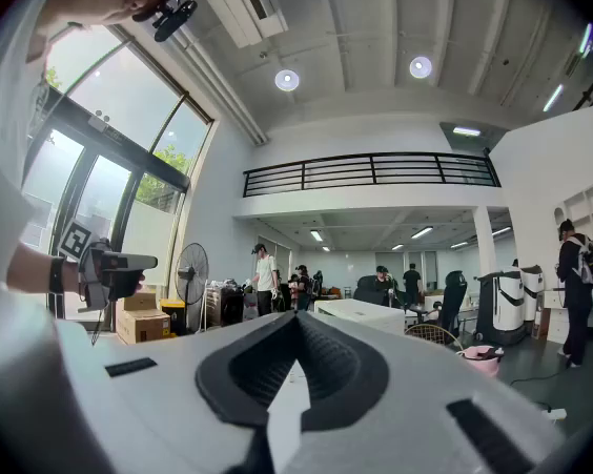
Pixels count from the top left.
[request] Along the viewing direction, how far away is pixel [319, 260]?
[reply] about 7.27 metres
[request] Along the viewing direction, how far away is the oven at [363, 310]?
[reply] about 0.65 metres
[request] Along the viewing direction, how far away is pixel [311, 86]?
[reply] about 3.41 metres
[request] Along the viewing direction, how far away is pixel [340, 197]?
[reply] about 2.90 metres
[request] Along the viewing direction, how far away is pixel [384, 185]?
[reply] about 2.67 metres
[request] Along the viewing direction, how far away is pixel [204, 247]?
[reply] about 2.85 metres
